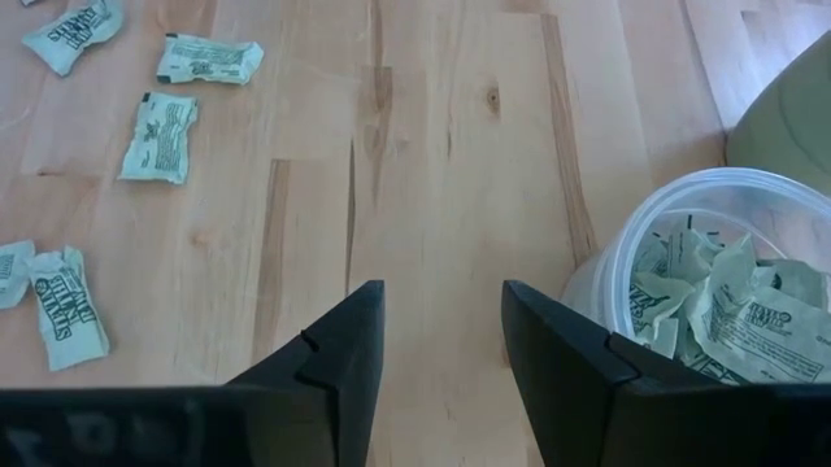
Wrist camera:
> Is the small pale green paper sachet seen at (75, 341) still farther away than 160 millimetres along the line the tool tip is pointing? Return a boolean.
False
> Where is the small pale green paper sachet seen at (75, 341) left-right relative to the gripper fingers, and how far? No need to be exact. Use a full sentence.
Lining my fingers up with the small pale green paper sachet seen at (75, 341) takes a sideways move of 167 millimetres to the left.
